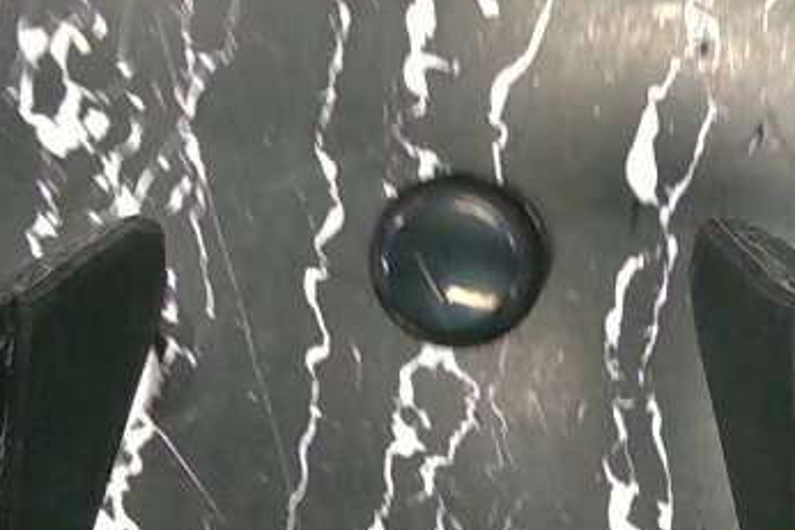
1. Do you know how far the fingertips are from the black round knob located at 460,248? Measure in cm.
Approximately 9.5 centimetres
